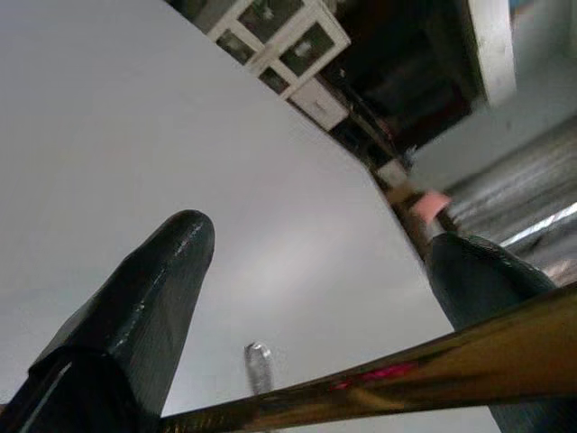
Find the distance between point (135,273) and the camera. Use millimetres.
68 mm
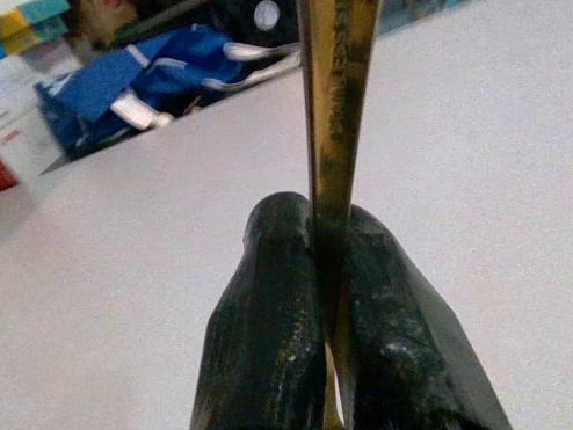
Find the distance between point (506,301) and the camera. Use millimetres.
222 mm
